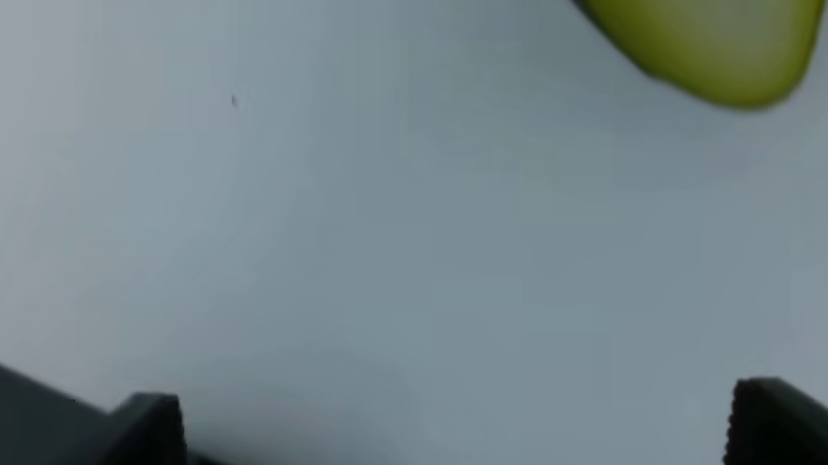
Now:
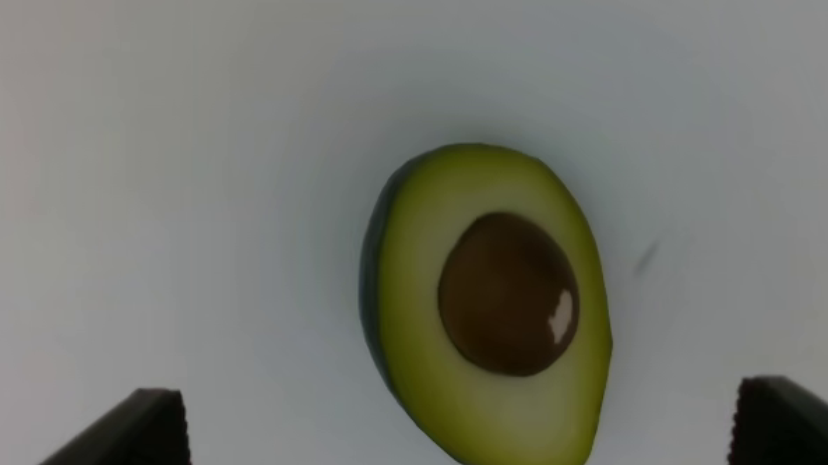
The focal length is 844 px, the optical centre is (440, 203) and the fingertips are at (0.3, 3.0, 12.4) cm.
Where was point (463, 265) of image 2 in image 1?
out of view
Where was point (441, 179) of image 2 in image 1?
out of view
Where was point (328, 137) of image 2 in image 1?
out of view
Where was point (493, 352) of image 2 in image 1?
out of view
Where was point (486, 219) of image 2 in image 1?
out of view
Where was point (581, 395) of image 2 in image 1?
out of view
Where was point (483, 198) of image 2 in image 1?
out of view
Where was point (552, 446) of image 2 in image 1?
[758, 58]
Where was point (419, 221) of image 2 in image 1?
out of view
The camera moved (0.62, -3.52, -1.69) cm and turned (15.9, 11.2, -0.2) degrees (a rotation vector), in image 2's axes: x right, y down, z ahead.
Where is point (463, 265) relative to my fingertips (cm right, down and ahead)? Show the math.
Match in image 1: out of view, so can't triangulate
Depth by eye ~ 19.5 cm
Right of the camera = (x - centre x) * depth / focal length = (463 - 440) * 19.5 / 844 = 0.5 cm
Down from the camera = (y - centre y) * depth / focal length = (265 - 203) * 19.5 / 844 = 1.4 cm
Offset = (right, down, depth) - fingertips = (0.5, 1.4, 19.5) - (0.3, 3.0, 12.4) = (0.2, -1.6, 7.1) cm
Between the fingers? no
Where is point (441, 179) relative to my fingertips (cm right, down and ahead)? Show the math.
Match in image 1: out of view, so can't triangulate
Depth by eye ~ 19.8 cm
Right of the camera = (x - centre x) * depth / focal length = (441 - 440) * 19.8 / 844 = 0.0 cm
Down from the camera = (y - centre y) * depth / focal length = (179 - 203) * 19.8 / 844 = -0.6 cm
Offset = (right, down, depth) - fingertips = (0.0, -0.6, 19.8) - (0.3, 3.0, 12.4) = (-0.3, -3.6, 7.4) cm
Between the fingers? no
